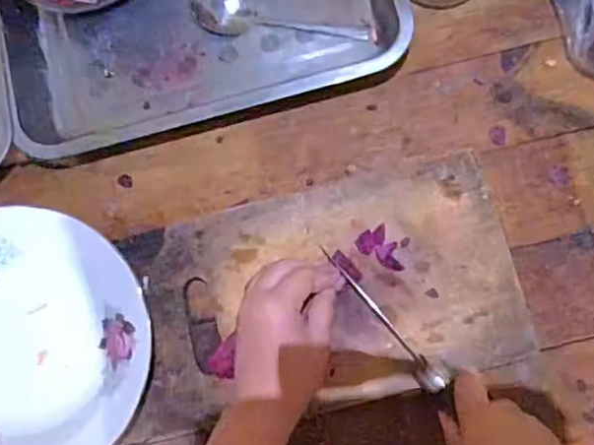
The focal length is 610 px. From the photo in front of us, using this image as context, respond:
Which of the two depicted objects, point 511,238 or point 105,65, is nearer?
point 511,238

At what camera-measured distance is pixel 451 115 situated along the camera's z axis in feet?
1.712

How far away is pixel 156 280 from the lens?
0.518m

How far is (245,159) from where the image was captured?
1.774ft

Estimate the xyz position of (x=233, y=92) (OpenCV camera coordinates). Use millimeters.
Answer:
(-54, -115, 536)

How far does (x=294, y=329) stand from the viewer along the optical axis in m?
0.428

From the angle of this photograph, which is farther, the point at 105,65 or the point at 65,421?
the point at 105,65

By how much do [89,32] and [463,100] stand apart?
0.342m

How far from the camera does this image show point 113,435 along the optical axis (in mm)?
474

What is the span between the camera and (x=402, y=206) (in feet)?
1.644

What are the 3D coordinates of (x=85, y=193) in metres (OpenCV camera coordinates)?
(-0.184, -0.026, 0.546)

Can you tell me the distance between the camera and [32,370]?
1.689 feet

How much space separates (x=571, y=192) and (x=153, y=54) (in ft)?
1.269

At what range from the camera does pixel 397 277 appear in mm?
496

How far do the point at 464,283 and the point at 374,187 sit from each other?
0.108 m

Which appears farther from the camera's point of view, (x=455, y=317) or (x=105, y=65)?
(x=105, y=65)

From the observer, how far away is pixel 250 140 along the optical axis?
0.541 m

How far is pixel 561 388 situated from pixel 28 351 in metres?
0.436

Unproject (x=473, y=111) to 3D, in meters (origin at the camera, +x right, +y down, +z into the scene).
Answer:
(0.154, -0.097, 0.520)

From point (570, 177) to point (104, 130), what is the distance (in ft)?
1.333

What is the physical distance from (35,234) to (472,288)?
14.15 inches
